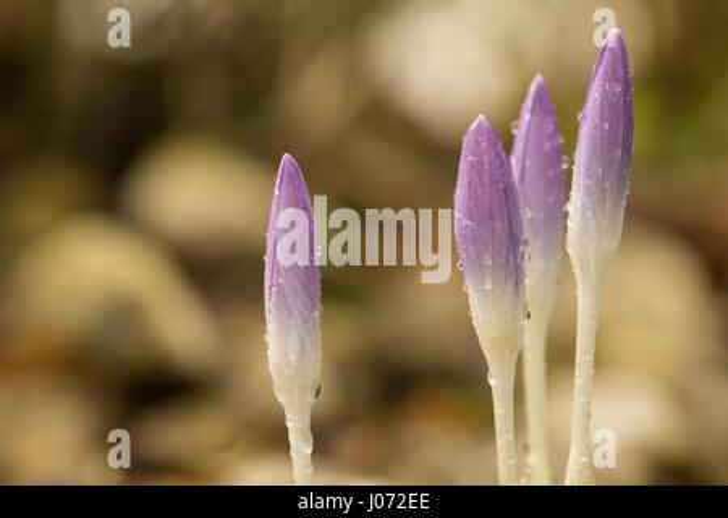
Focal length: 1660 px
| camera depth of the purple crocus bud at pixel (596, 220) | 260 millimeters |
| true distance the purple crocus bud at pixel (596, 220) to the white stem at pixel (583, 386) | 26 millimeters |
